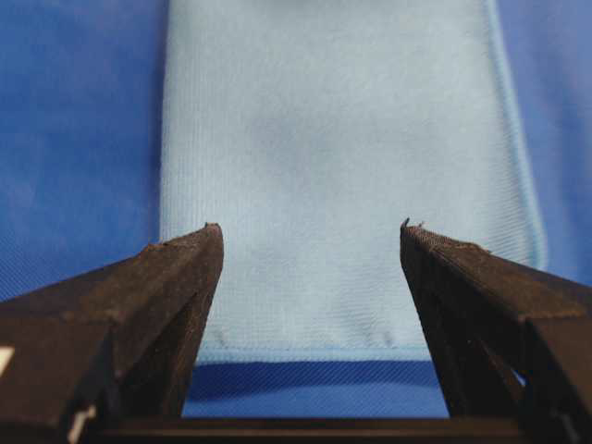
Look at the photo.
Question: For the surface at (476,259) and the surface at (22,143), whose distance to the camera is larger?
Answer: It would be the surface at (22,143).

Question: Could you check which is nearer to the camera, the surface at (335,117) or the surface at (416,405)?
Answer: The surface at (416,405) is in front.

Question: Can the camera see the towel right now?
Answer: yes

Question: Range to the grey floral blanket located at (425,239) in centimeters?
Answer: No grey floral blanket in view, so I can't say.

